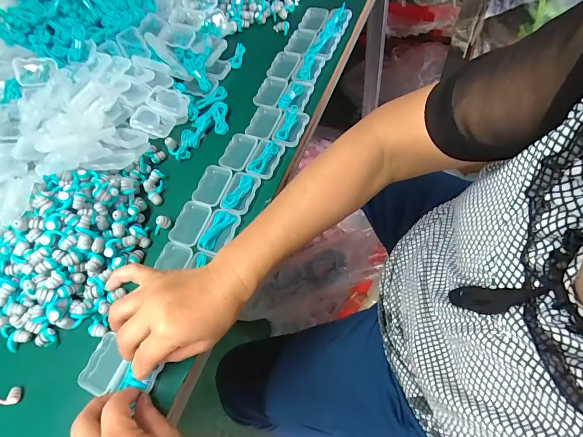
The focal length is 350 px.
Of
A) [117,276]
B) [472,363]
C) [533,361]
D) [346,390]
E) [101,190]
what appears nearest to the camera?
[533,361]

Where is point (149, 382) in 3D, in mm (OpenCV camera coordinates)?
(-137, 159, 337)

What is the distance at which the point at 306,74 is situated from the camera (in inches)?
20.09

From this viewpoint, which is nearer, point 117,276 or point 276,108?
point 117,276

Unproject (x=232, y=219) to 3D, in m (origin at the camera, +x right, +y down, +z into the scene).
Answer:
(-0.070, 0.001, 0.412)

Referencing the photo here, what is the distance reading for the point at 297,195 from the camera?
0.338 m

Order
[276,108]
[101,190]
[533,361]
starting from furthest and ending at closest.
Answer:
[276,108], [101,190], [533,361]

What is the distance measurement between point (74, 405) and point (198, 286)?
0.193m

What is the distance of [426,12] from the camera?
0.822m

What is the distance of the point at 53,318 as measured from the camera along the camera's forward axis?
36.2 centimetres

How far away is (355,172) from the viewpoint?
32.8cm

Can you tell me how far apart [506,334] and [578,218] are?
0.099m

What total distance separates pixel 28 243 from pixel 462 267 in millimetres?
446

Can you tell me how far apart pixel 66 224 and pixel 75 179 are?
62 millimetres

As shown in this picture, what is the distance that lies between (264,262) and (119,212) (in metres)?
0.202

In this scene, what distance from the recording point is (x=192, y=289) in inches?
12.09

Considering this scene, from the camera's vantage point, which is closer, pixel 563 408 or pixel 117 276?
pixel 563 408

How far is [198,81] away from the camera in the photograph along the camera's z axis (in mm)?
535

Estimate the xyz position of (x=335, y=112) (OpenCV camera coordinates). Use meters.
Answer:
(0.200, -0.480, 1.570)

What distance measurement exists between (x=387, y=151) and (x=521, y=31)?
748mm

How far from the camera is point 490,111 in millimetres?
252

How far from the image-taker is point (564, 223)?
0.209 meters
